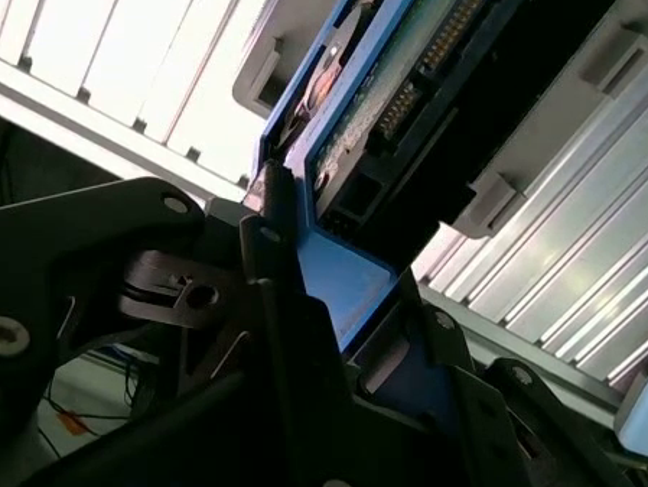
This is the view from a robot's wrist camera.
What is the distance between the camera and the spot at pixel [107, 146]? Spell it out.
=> Thirty-nine centimetres.
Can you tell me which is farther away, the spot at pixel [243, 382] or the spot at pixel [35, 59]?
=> The spot at pixel [35, 59].
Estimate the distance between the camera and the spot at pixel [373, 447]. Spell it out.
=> Nine centimetres.
